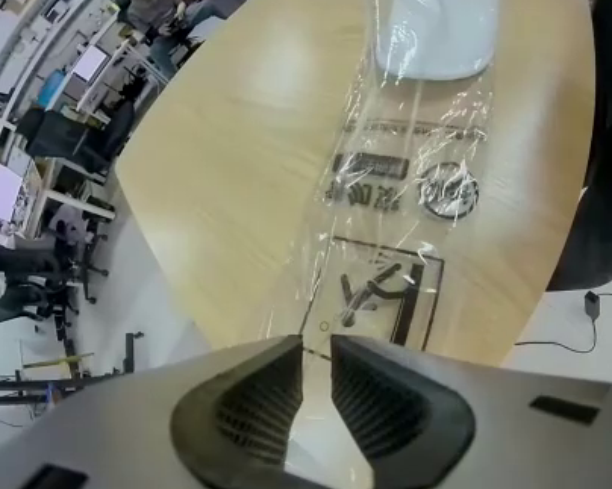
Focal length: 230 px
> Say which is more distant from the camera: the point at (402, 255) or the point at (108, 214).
point at (108, 214)
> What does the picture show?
A gripper with two dark ribbed fingers is over a light wooden table, where a clear plastic wrapper with black printing holds a white object, in a room with desks and chairs.
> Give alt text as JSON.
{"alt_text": "Dark gripper fingers at the edge of a clear printed plastic wrapper on a light wooden table in an office-like room"}
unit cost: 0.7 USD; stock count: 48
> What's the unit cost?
0.7 USD
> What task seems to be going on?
The gripper seems to be grasping or handling a clear plastic wrapper with a white object in it.
